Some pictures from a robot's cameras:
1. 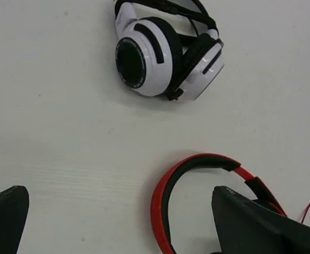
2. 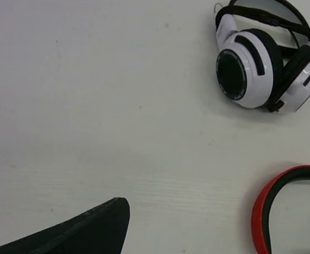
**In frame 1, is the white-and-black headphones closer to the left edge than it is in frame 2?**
yes

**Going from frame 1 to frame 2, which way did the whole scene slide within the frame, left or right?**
right

